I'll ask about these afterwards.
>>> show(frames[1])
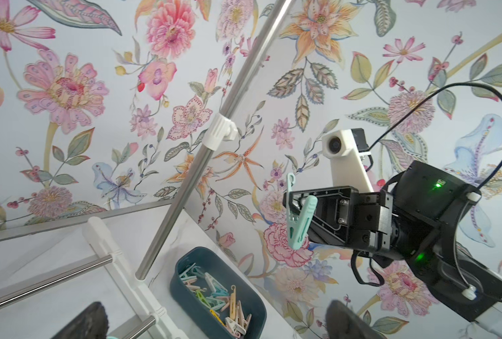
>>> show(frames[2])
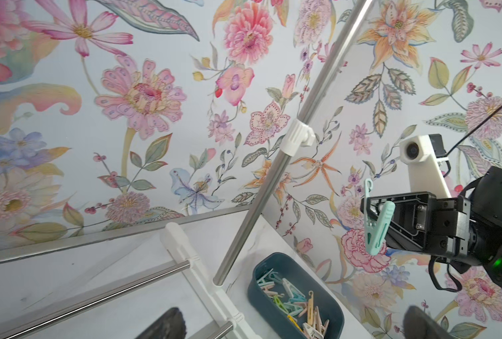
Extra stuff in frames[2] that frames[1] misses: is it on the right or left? left
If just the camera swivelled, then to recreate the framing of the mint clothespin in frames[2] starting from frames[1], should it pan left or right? left
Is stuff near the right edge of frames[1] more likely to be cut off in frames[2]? yes
